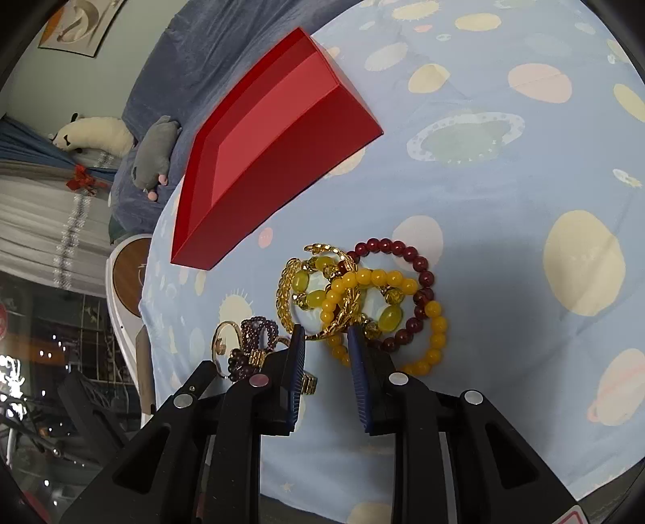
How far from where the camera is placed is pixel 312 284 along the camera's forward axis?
0.160 metres

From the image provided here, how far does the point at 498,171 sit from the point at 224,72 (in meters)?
1.267

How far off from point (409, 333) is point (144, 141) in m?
1.452

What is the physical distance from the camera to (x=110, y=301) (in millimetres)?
821

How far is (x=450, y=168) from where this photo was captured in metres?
0.112

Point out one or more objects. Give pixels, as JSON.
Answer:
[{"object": "tangled yellow bead bracelets", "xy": [363, 306]}]

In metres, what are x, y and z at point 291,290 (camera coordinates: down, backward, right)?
(0.013, -0.168, -0.022)

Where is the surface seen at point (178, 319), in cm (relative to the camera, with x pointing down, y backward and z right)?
(7.1, -32.0, -21.5)

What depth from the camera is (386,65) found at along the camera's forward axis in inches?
6.15

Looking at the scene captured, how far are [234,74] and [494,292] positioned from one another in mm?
1037

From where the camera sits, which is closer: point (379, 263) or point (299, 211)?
point (379, 263)

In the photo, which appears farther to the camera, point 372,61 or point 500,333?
point 372,61

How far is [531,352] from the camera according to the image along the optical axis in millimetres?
73

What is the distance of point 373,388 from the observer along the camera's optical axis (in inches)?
2.62

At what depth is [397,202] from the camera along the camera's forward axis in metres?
0.130

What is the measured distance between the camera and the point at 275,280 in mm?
185

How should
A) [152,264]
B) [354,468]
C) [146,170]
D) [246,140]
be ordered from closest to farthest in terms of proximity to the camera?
[354,468] < [246,140] < [152,264] < [146,170]

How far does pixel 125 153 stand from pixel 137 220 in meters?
0.718
